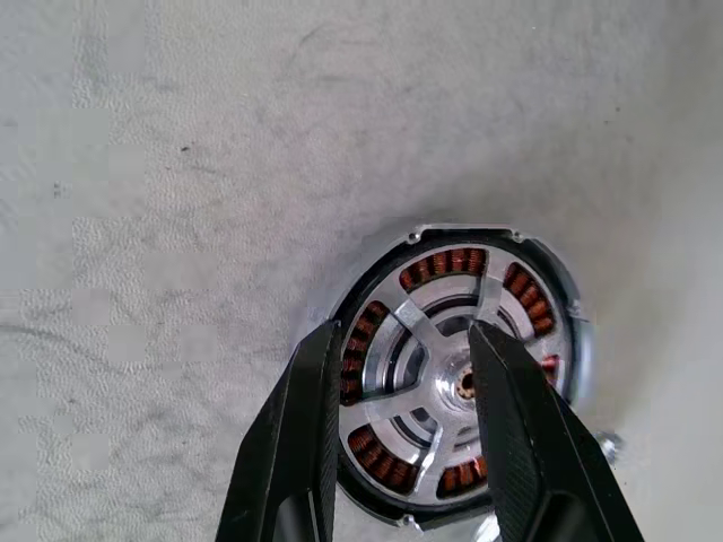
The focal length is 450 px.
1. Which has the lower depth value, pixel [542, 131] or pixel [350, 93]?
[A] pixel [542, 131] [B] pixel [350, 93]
B
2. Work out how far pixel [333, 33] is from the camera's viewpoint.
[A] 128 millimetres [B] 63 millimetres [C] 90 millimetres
A
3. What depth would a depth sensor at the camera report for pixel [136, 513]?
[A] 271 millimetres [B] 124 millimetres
B
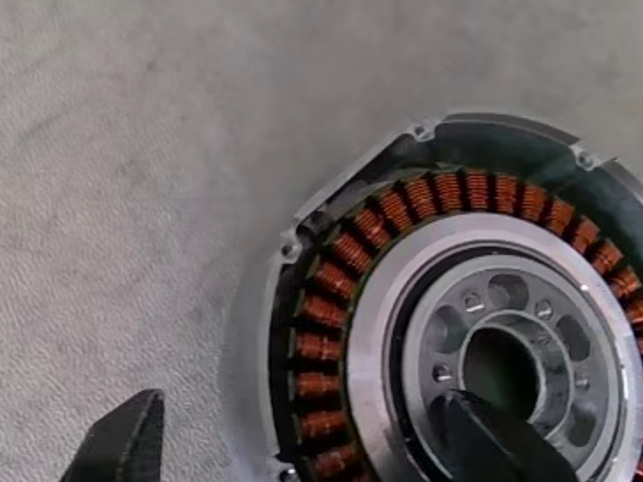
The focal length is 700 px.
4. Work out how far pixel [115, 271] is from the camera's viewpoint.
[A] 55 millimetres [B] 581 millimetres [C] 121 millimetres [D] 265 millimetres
C
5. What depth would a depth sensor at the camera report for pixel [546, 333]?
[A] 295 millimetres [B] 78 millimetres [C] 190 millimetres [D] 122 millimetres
D
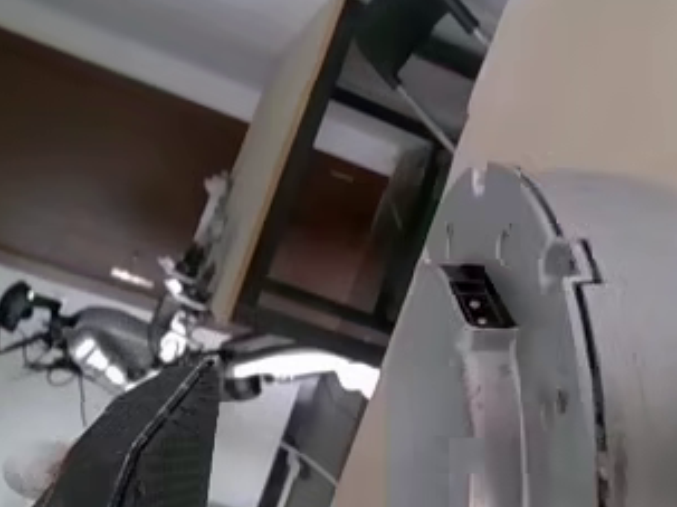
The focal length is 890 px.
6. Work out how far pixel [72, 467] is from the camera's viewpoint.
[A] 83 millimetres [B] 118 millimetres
A
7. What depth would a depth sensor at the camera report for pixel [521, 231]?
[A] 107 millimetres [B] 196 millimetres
A
